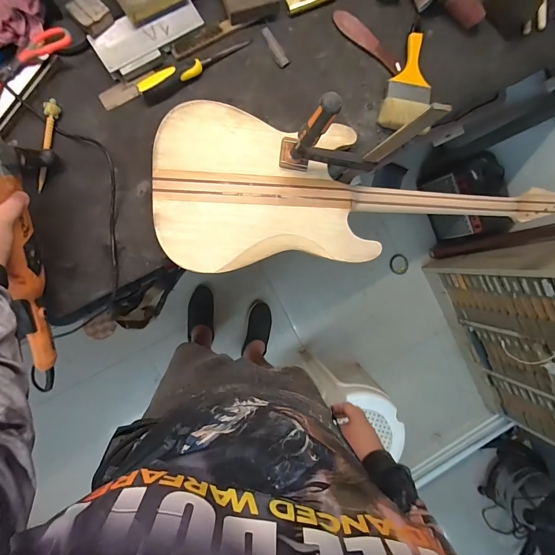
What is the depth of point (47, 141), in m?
0.58
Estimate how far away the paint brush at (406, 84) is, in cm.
69.1
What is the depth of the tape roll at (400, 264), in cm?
154.7
